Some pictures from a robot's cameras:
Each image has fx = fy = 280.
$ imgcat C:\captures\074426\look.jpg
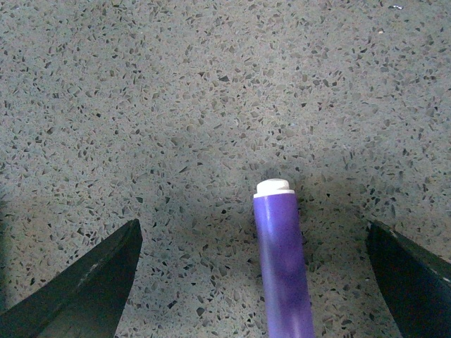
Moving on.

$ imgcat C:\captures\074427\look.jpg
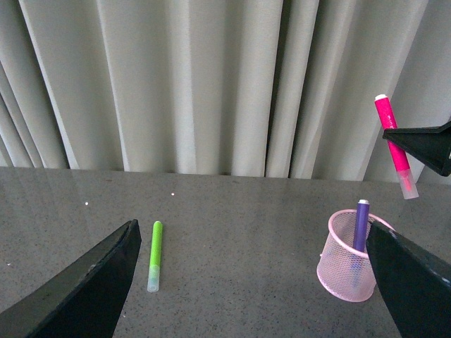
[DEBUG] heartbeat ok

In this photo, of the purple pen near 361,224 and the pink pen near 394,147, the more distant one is the purple pen.
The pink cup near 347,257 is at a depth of 353 millimeters.
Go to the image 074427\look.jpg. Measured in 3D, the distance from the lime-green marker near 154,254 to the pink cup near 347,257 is 275 millimeters.
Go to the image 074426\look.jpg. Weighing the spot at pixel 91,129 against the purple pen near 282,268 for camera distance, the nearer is the purple pen near 282,268.
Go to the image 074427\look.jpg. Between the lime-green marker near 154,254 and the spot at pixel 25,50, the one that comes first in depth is the lime-green marker near 154,254.
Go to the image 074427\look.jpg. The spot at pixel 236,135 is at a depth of 629 millimeters.
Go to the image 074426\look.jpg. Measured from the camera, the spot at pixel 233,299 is 102 millimeters away.
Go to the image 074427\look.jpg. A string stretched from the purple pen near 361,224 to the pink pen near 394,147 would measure 129 millimeters.
